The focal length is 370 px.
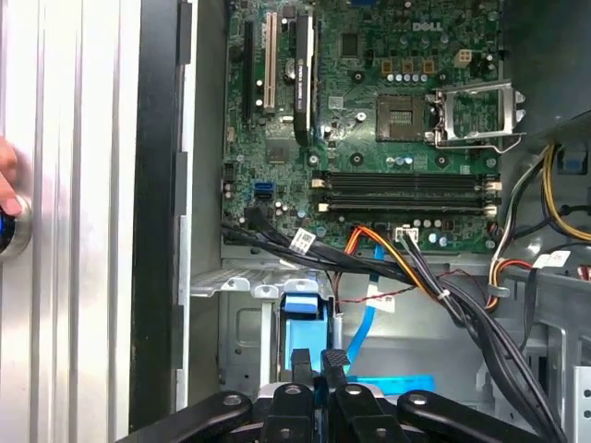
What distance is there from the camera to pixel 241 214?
331 mm

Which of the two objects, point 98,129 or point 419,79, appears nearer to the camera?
point 419,79

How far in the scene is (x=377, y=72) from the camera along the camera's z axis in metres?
0.329

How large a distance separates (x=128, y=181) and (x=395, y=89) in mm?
267

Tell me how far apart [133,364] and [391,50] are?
1.043ft

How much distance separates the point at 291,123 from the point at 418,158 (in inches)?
4.66

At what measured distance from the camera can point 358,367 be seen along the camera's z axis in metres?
0.342

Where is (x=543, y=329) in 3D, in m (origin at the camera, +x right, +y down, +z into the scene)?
(0.221, 0.092, 0.321)

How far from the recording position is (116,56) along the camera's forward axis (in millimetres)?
361

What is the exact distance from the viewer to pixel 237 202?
33.2 centimetres

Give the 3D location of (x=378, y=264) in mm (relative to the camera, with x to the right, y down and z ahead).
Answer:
(64, 30, 279)

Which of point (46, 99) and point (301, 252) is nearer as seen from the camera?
point (301, 252)

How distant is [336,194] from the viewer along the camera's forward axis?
1.054ft

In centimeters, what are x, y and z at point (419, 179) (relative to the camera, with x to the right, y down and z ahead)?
(11.0, -4.0, 31.8)

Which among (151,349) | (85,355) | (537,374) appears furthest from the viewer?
(85,355)

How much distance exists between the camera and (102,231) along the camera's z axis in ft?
1.178

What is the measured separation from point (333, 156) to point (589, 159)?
23.2cm

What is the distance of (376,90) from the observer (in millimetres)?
329

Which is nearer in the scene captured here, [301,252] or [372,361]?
[301,252]

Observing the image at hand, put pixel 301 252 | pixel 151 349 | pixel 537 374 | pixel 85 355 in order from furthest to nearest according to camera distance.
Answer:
pixel 85 355 > pixel 537 374 > pixel 301 252 > pixel 151 349

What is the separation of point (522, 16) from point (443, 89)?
0.276 feet

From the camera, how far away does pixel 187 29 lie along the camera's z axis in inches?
7.14

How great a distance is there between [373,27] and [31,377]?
18.55 inches
